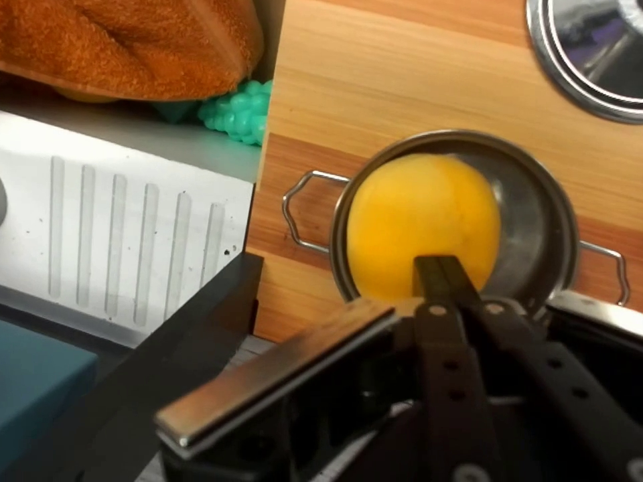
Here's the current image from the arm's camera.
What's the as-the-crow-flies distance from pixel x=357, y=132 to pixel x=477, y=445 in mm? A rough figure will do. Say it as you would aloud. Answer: one hundred eighty-two millimetres
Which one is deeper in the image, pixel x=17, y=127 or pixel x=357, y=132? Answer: pixel x=17, y=127
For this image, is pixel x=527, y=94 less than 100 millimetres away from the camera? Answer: no
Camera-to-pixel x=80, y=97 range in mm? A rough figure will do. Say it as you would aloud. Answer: three hundred fourteen millimetres
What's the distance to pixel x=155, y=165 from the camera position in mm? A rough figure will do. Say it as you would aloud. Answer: two hundred sixty-five millimetres
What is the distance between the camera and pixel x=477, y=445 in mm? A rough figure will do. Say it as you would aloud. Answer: seventy millimetres
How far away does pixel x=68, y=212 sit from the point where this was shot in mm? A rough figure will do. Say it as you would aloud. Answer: two hundred eighty-seven millimetres
